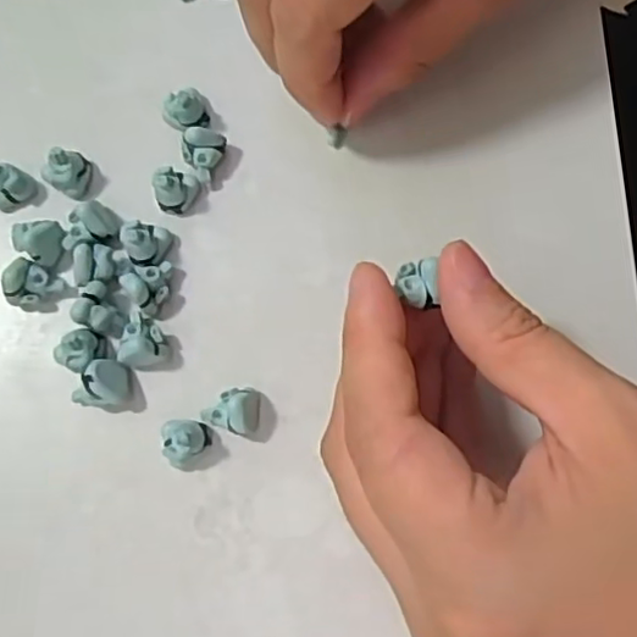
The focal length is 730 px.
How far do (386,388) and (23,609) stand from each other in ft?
0.381

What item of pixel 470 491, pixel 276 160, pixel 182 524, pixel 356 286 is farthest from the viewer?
pixel 276 160

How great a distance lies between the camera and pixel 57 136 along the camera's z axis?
0.712 feet

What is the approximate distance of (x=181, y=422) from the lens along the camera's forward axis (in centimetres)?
19.4

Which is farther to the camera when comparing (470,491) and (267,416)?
(267,416)

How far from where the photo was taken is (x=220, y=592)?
7.37 inches

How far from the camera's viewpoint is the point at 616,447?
0.446ft

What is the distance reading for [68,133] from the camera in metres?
0.217

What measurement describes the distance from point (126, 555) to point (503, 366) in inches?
4.31

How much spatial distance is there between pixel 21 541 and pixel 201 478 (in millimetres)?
48

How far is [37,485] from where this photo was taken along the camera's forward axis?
19.6 centimetres

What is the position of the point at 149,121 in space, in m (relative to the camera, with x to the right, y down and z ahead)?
(-0.049, -0.057, 0.218)

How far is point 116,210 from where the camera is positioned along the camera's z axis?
0.212m

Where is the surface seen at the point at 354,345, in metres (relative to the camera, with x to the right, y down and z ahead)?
(0.007, 0.006, 0.148)

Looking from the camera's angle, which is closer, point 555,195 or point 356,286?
point 356,286

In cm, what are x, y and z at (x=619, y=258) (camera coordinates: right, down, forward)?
(8.3, -1.7, 19.7)

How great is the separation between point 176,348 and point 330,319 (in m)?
0.042

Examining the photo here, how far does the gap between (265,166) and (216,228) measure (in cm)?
2.3

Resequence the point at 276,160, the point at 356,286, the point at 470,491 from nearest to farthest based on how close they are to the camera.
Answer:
the point at 470,491, the point at 356,286, the point at 276,160

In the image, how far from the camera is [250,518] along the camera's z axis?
0.191 metres

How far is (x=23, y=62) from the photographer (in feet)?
0.736

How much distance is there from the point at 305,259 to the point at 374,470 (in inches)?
3.31

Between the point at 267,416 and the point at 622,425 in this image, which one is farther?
the point at 267,416
